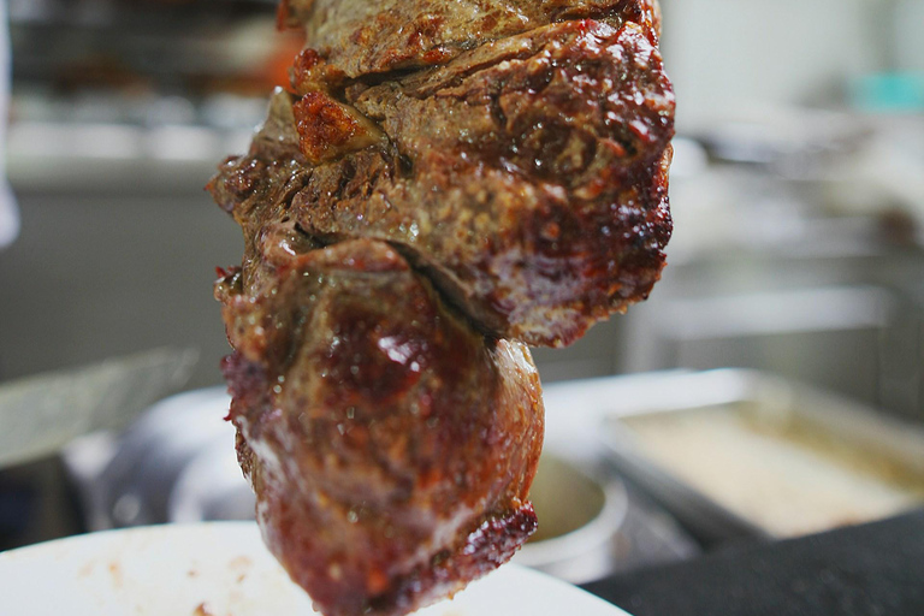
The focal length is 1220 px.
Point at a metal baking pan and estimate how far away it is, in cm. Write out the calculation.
Pixel: (754, 452)
Opposite edges: (552, 402), (920, 481)
Size in pixels = √((920 − 552)² + (481 − 402)²) = 376 px
True size ≈ 34.0 cm
Distance from the camera = focal length × true size ÷ size in pixels = 1220 × 34.0 ÷ 376 = 110.3 cm
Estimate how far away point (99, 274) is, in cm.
135.9
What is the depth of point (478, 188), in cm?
44.8
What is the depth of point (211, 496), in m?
0.822
